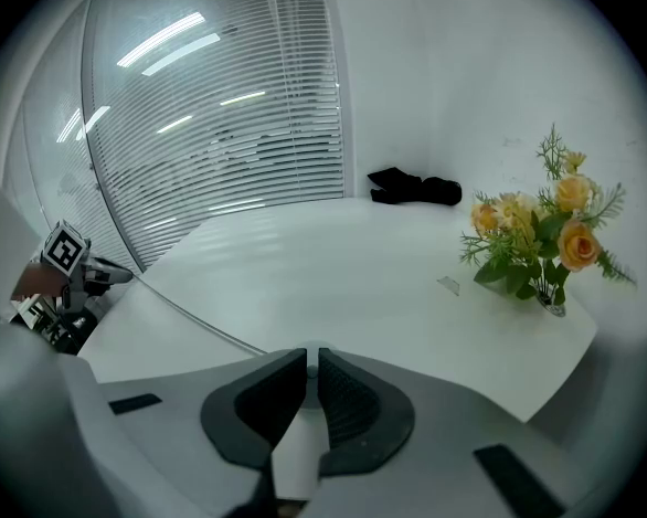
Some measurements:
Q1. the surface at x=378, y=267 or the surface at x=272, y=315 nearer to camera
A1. surface at x=272, y=315

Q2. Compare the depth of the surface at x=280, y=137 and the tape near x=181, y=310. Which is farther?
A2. surface at x=280, y=137

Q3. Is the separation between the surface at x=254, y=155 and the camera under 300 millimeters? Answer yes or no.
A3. No.

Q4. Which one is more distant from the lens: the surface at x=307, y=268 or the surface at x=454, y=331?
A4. surface at x=307, y=268

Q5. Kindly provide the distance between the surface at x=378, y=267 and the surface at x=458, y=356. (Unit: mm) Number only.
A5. 134

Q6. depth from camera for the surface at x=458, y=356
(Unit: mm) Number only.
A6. 103

